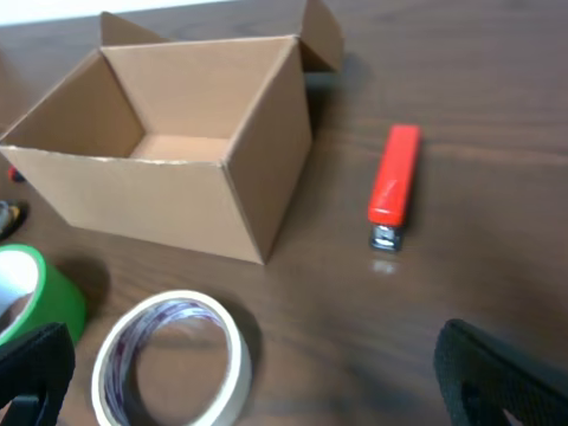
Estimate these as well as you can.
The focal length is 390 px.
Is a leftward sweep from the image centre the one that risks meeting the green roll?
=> yes
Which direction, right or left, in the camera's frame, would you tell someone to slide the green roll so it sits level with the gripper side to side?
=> right
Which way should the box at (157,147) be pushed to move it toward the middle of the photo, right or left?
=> right
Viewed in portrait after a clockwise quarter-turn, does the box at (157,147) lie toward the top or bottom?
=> top
